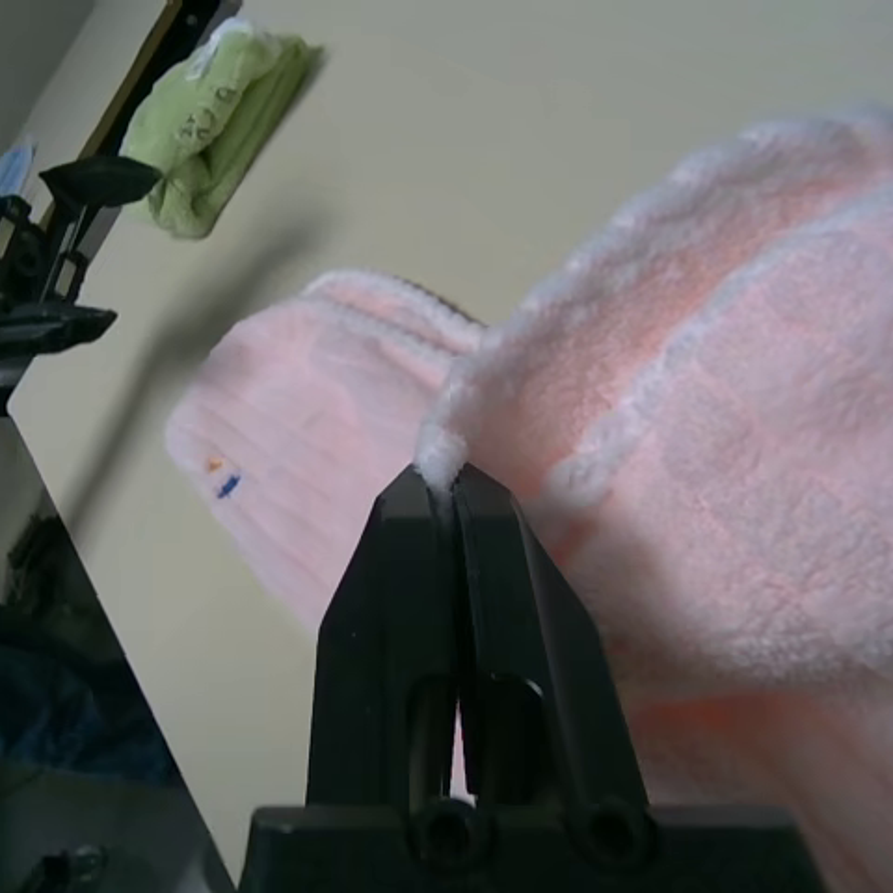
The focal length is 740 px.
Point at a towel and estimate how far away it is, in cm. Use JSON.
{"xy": [207, 119], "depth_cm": 47.3}
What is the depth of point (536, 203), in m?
0.26
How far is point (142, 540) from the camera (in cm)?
39.2
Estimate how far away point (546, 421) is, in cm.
15.9
